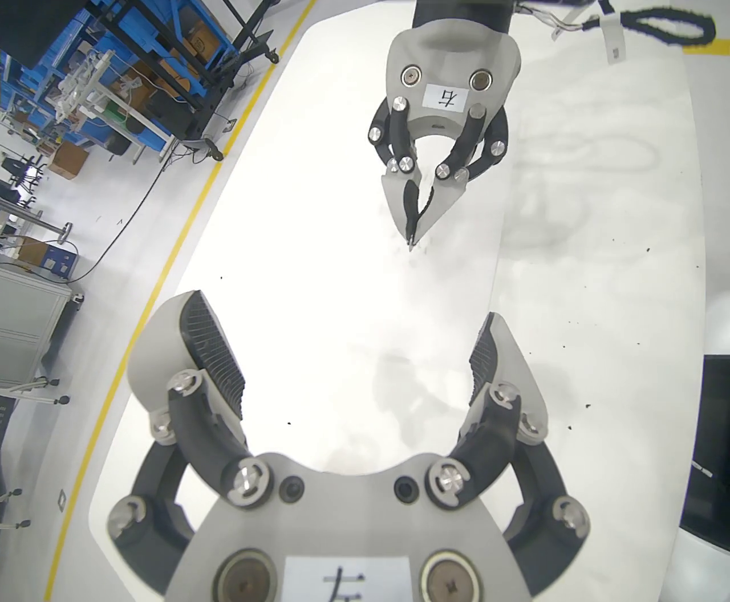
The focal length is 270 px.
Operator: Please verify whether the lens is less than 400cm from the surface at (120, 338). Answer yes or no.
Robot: yes
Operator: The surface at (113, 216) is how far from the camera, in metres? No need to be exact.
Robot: 2.68m
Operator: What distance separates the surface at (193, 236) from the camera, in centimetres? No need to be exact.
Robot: 184cm
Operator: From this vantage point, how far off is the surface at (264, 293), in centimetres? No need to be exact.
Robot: 35cm
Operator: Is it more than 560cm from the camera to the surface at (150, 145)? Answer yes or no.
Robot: no
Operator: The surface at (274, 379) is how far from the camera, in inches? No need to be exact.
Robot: 12in
